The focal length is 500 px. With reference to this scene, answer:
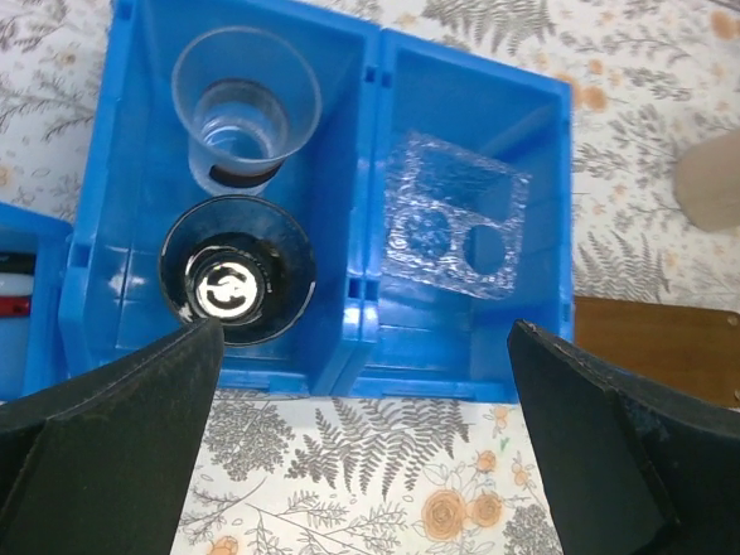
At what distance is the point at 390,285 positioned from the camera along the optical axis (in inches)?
16.21

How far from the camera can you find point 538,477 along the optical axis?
0.441 meters

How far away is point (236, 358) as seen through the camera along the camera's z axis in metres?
0.344

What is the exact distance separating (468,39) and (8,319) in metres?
0.448

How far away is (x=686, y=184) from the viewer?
1.749 ft

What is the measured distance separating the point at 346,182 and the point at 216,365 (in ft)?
0.614

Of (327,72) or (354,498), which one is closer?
(327,72)

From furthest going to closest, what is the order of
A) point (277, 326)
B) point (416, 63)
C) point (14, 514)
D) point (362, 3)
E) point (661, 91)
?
1. point (661, 91)
2. point (362, 3)
3. point (416, 63)
4. point (277, 326)
5. point (14, 514)

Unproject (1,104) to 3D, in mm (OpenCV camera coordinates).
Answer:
(-252, -119, 334)

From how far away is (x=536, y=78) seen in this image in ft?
1.158

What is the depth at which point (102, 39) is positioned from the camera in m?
0.362

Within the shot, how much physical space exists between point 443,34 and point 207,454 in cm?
41.9

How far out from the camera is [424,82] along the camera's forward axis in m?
0.352

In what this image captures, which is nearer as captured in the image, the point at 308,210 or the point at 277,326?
the point at 277,326

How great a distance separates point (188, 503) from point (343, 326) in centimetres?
18.2

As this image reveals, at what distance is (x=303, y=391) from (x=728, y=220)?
488mm

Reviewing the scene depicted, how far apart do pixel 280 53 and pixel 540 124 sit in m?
0.202

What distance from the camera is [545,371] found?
0.121m

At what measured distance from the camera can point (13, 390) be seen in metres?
0.311

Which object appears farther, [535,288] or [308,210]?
[308,210]

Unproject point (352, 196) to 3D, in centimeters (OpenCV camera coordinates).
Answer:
(-1.0, -4.8, 29.5)

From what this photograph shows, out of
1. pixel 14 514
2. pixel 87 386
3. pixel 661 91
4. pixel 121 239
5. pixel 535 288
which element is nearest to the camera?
pixel 14 514

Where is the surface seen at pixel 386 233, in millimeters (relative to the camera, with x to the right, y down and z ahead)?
(11, -29, 327)
